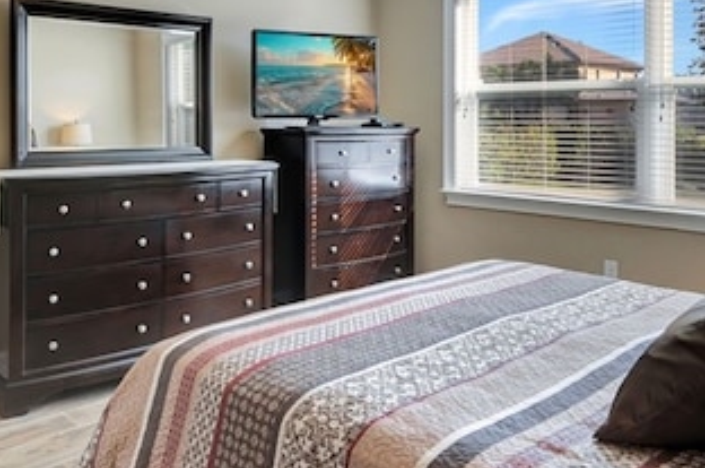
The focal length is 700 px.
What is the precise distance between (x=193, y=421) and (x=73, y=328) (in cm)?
174

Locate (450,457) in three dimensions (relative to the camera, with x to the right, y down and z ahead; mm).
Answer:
(167, 388, 1347)

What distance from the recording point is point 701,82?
396cm

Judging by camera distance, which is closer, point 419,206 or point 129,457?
point 129,457

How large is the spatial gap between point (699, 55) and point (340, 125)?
2116 millimetres

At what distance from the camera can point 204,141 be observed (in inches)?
163

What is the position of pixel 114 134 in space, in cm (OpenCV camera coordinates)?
(-131, -54, 370)

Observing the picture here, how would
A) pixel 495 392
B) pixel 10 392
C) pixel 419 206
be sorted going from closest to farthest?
pixel 495 392, pixel 10 392, pixel 419 206

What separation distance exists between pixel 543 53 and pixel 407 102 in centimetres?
105

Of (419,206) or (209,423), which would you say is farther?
(419,206)

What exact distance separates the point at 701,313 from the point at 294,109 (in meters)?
3.43

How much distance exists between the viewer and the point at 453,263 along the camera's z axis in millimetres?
5118

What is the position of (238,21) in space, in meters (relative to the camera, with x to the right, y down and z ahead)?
(-0.73, -1.36, 4.31)

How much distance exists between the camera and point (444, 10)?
4.88 meters

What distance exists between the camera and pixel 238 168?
12.3ft

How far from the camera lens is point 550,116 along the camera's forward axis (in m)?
4.62

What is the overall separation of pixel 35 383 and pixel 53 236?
0.66 m

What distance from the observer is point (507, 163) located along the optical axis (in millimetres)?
4867

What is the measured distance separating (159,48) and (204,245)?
46.6 inches

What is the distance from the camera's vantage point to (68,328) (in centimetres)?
321

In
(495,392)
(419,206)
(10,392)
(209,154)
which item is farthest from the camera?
(419,206)

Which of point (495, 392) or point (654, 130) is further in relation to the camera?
point (654, 130)

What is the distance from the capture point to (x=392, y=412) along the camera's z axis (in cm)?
151
